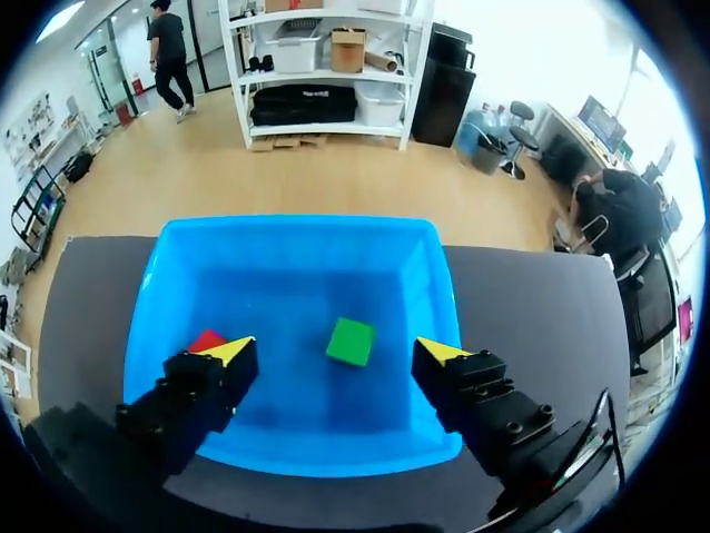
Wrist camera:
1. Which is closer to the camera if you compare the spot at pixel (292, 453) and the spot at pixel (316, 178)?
the spot at pixel (292, 453)
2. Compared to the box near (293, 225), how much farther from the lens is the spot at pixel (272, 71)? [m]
about 0.822 metres
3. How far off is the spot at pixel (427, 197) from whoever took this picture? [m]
about 1.335 metres
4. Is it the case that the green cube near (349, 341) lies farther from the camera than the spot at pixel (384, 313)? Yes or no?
no
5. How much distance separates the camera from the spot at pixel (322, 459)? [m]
about 0.137 metres
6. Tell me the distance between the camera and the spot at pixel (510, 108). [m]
about 1.310 metres
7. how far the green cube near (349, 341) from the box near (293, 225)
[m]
about 0.098 metres
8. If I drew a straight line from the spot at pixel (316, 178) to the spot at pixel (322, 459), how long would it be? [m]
about 1.386 metres
